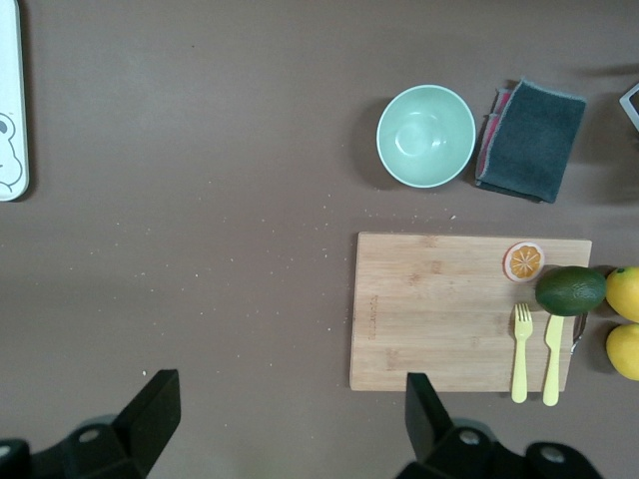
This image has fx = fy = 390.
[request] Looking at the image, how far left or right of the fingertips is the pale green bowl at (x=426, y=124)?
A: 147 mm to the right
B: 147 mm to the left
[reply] A
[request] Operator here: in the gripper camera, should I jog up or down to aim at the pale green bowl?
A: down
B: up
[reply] B
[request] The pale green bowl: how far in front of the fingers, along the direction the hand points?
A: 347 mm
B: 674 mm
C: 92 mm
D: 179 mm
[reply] A
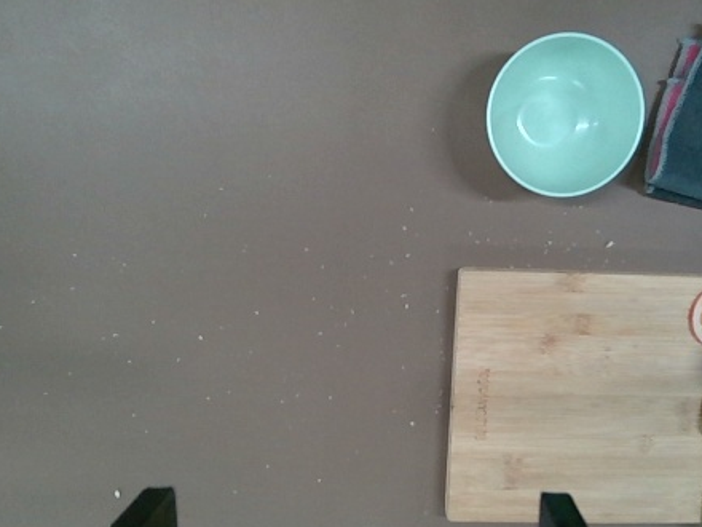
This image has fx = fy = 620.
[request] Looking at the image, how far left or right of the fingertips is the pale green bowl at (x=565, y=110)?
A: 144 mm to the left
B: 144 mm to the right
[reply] B
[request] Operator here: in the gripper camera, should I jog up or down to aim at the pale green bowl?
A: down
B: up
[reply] B
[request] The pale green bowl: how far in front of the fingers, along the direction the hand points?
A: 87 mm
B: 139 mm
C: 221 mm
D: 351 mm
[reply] D
